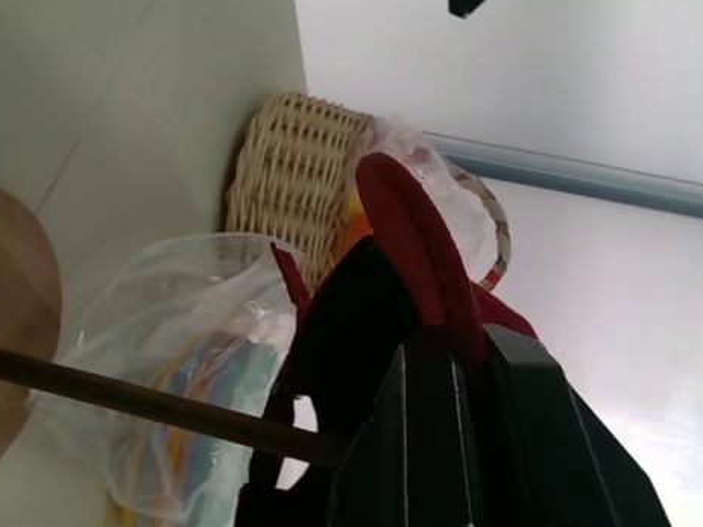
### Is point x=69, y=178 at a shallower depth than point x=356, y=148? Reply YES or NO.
YES

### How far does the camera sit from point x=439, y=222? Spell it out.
ten centimetres

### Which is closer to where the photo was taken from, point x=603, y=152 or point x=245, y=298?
point x=245, y=298

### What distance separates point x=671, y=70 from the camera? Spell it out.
seventy-five centimetres

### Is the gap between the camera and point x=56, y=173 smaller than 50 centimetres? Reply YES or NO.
YES

